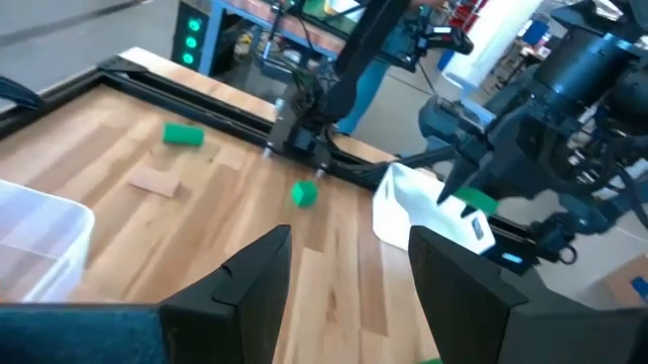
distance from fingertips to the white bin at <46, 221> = 34.6cm
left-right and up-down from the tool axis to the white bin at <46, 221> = left by 28.1cm; down by 8.4cm
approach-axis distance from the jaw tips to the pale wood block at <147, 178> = 33.2cm
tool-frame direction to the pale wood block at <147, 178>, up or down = down
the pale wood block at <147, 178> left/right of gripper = left
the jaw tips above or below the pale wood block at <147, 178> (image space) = below
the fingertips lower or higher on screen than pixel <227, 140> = lower
